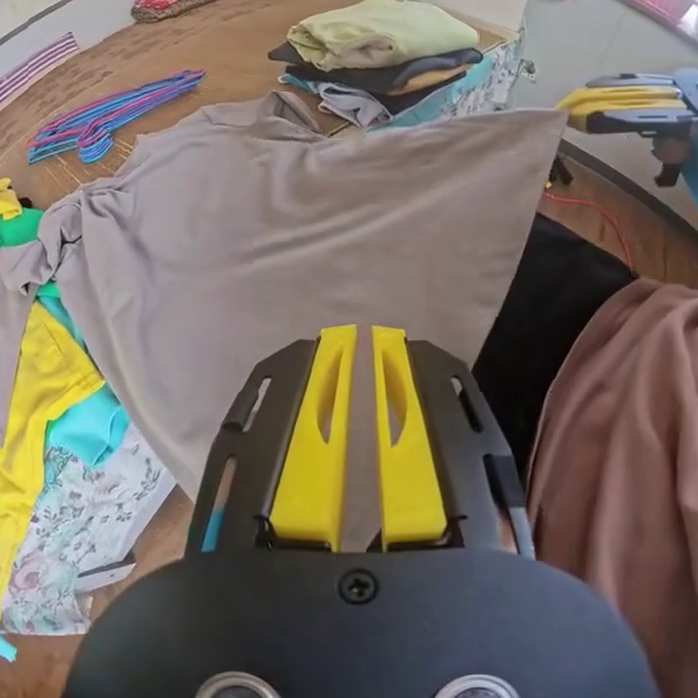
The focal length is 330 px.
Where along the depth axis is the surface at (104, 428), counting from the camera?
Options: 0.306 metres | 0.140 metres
0.306 metres
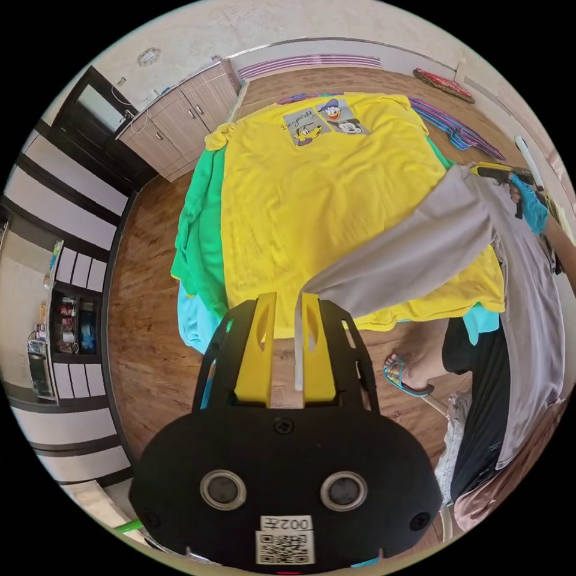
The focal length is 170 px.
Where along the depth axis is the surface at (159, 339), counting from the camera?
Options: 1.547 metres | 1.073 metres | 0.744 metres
1.073 metres
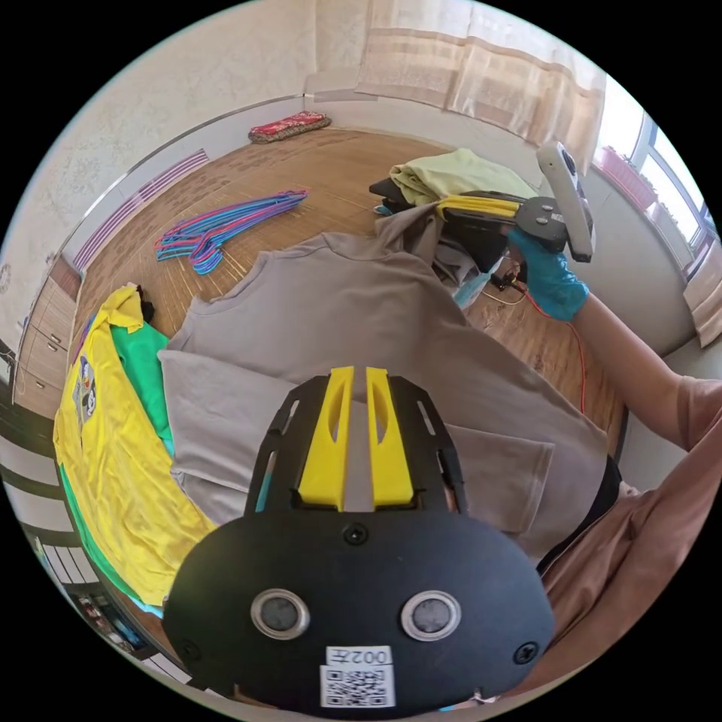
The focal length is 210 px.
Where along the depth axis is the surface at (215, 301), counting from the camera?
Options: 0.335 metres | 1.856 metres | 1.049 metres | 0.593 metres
0.335 metres
